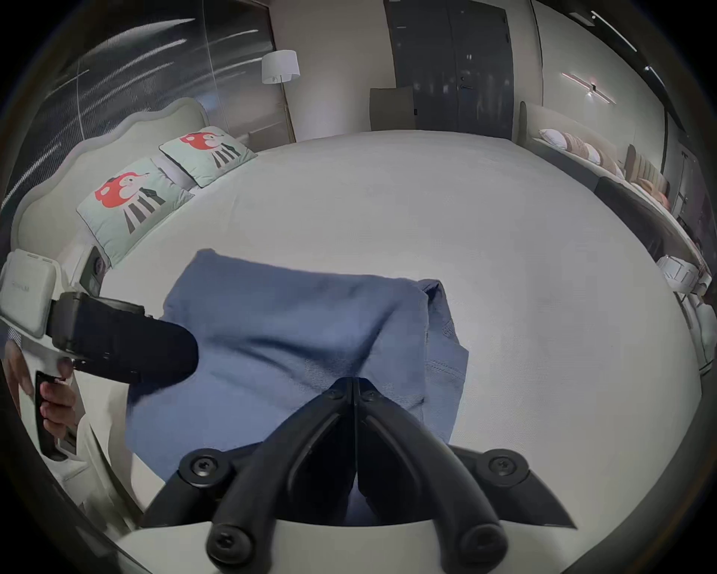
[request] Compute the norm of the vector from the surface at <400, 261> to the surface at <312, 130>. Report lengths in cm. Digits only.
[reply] 283.2
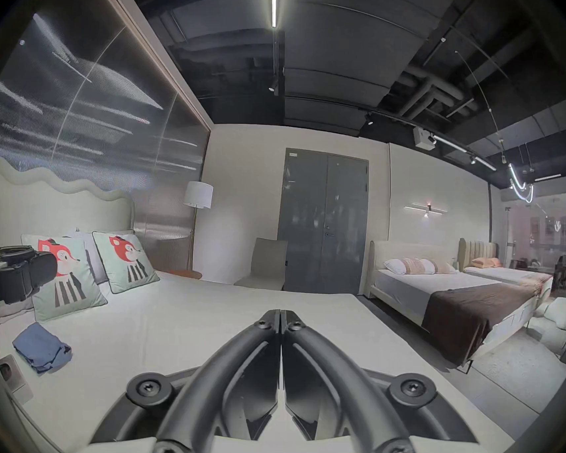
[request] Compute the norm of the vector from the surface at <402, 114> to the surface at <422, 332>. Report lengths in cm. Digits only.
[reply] 360.2
